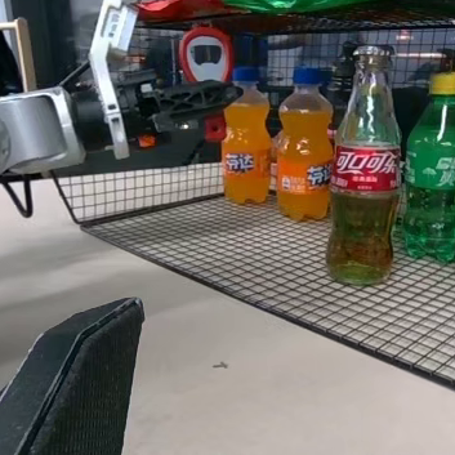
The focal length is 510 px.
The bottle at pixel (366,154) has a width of 1.8in.
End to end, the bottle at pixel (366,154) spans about 6.9in.
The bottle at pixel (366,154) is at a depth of 14.7in.
